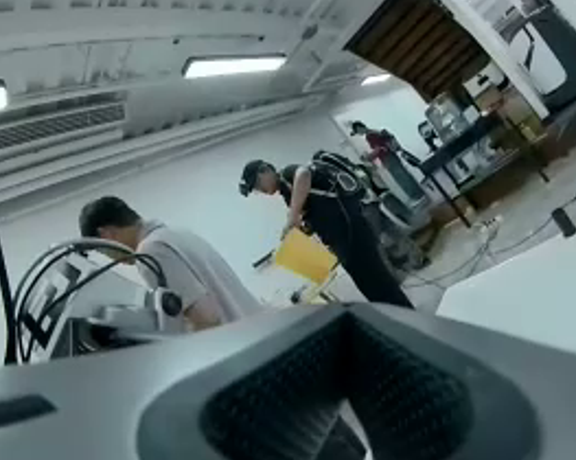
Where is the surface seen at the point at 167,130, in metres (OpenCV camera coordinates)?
(-1.170, -0.899, 3.027)

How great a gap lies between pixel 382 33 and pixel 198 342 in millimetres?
4302

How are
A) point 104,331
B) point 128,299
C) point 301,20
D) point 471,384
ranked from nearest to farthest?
point 471,384 → point 104,331 → point 128,299 → point 301,20

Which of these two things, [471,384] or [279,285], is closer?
[471,384]

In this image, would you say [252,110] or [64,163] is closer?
[64,163]

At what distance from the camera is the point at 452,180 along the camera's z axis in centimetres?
322.5

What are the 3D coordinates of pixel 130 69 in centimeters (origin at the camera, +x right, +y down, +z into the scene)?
(-121.0, -111.6, 218.7)

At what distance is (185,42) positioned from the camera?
88.84 inches

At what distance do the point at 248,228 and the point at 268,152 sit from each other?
3.380ft

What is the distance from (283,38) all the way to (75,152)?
208.1 centimetres

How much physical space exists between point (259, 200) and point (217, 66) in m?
1.62

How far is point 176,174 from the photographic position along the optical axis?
10.715ft

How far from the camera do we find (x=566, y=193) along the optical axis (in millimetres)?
1843

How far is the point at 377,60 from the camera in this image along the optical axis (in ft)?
12.73

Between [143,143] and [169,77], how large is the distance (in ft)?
2.09

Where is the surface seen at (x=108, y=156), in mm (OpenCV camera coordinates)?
(-1463, -526, 2538)

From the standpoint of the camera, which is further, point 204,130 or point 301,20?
point 204,130

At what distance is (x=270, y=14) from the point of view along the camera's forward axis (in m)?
2.46

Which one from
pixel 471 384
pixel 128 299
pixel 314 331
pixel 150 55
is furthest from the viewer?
pixel 150 55

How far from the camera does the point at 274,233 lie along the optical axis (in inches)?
140.12

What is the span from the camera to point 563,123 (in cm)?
221.0

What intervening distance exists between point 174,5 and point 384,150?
329.6 centimetres

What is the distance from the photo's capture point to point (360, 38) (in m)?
3.53
